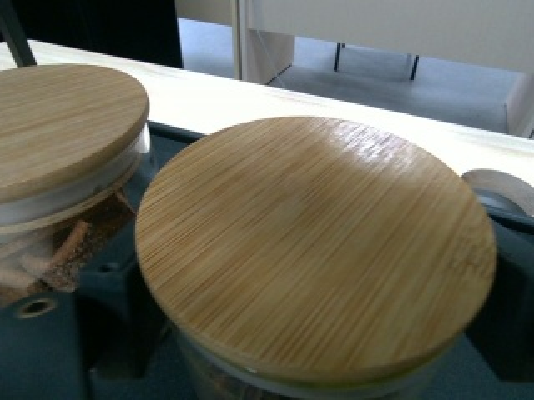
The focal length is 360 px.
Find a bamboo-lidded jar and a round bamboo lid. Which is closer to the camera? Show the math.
Bamboo-lidded jar: at (34, 135), depth ≈ 8.6 cm
Round bamboo lid: at (316, 239), depth ≈ 5.6 cm
Compare the depths: 5.6 < 8.6
Closer to the camera: round bamboo lid
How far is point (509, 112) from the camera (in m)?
1.622
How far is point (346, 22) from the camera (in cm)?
138.8
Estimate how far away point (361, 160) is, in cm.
7.1
